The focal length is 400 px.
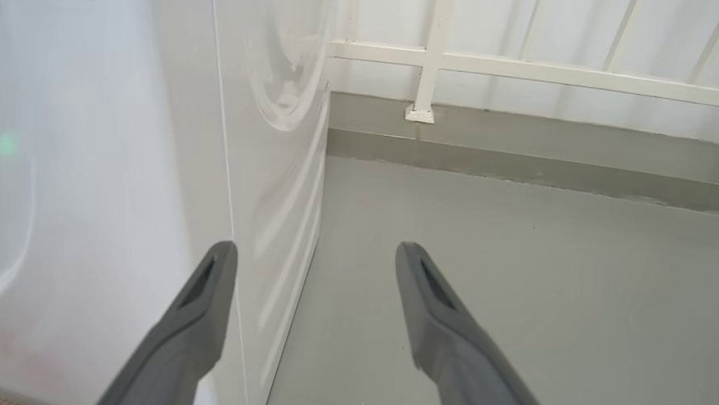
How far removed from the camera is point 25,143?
181mm

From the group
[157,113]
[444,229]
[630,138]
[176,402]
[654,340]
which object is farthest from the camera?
[630,138]

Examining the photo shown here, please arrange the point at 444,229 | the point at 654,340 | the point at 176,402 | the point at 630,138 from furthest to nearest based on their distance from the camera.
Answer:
the point at 630,138 > the point at 444,229 > the point at 654,340 > the point at 176,402

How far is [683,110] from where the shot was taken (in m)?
1.139

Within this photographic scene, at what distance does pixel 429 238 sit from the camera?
80.8 cm

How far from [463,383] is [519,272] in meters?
0.740

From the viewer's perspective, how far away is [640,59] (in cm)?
104.9

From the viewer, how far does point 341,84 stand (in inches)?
44.70

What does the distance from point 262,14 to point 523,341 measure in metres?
0.582

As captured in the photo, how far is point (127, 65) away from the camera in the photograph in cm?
13.8

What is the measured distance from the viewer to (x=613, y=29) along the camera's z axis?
1019mm

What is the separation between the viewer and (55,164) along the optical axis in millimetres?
165

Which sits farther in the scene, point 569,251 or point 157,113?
point 569,251

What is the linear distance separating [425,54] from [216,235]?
0.902m

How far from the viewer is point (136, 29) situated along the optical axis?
0.432 ft

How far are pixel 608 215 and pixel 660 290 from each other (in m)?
0.229

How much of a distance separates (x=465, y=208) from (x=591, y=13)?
1.819 feet

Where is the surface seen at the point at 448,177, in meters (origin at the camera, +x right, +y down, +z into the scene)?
(0.212, -0.059, 1.012)

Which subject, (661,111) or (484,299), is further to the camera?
(661,111)

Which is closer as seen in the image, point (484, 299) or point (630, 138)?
point (484, 299)

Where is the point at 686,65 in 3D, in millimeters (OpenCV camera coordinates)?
(771, -325, 1044)

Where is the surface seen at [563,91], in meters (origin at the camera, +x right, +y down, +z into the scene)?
(0.534, -0.292, 1.147)

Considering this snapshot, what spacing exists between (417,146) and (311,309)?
0.545 m
